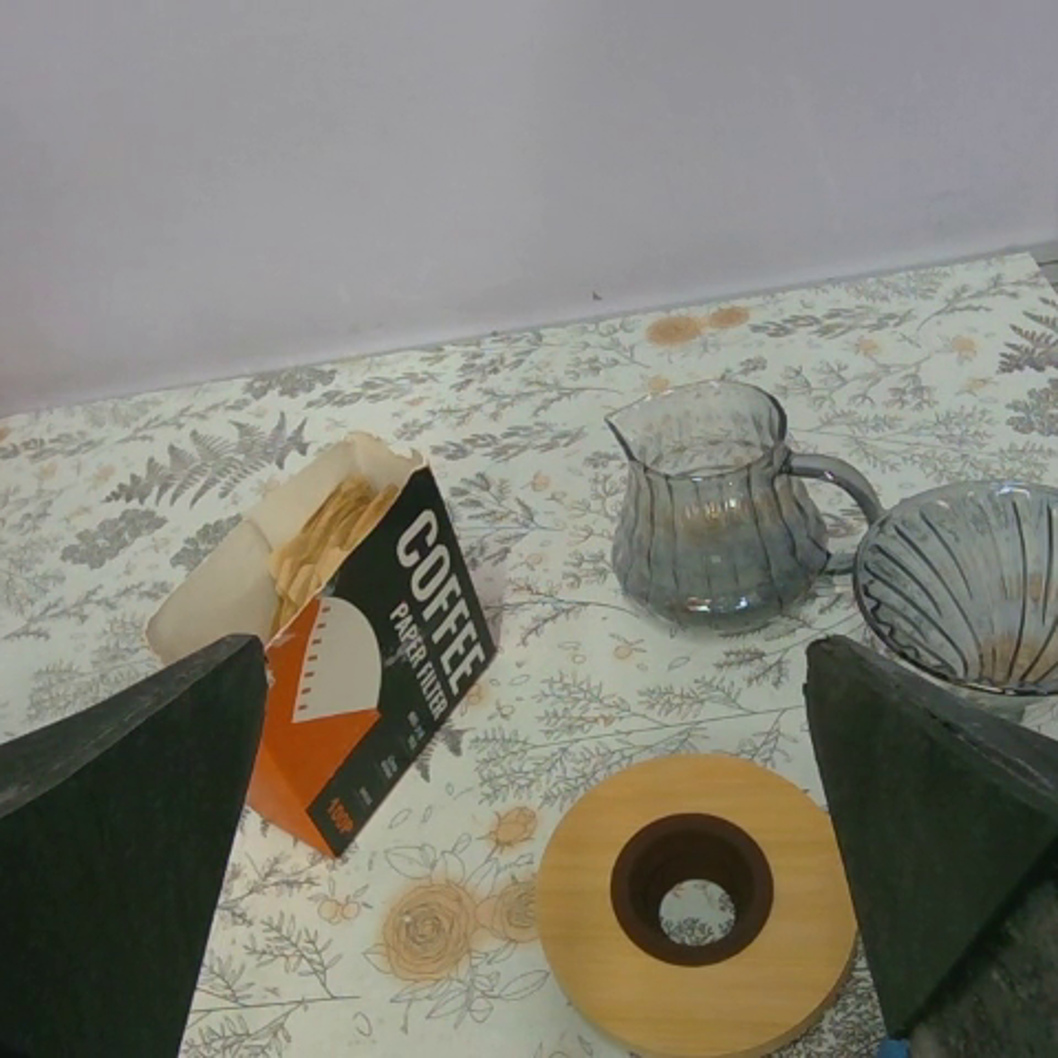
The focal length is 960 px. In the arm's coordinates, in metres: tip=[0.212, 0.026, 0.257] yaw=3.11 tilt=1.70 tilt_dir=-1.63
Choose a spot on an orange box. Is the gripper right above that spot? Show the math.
Orange box: pixel (397, 664)
Going straight down, the gripper lands: below the picture
Offset right in the picture: about -0.110 m
Offset up in the picture: about 0.179 m
Picture right, in the arm's axes = (cos(yaw), sin(yaw)) = (cos(3.11), sin(3.11)) = (-1.000, 0.032)
Picture up, in the arm's axes = (-sin(yaw), cos(yaw)) = (-0.032, -1.000)
Move = offset right * picture right + offset up * picture up = -0.110 * (-1.000, 0.032) + 0.179 * (-0.032, -1.000) = (0.104, -0.183) m
Target = tip + move = (0.212, 0.026) + (0.104, -0.183) = (0.316, -0.157) m
Length of the move = sqrt(0.104^2 + (-0.183)^2) = 0.210 m
Lined up (within 0.02 m)? 0.210 >= 0.02, so no
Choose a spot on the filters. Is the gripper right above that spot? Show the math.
Filters: pixel (314, 530)
Going straight down, the gripper lands: below the picture
Offset right in the picture: about -0.135 m
Offset up in the picture: about 0.217 m
Picture right, in the arm's axes = (cos(yaw), sin(yaw)) = (cos(3.11), sin(3.11)) = (-1.000, 0.032)
Picture up, in the arm's axes = (-sin(yaw), cos(yaw)) = (-0.032, -1.000)
Move = offset right * picture right + offset up * picture up = -0.135 * (-1.000, 0.032) + 0.217 * (-0.032, -1.000) = (0.128, -0.221) m
Target = tip + move = (0.212, 0.026) + (0.128, -0.221) = (0.340, -0.195) m
Length of the move = sqrt(0.128^2 + (-0.221)^2) = 0.255 m
Lined up (within 0.02 m)? 0.255 >= 0.02, so no
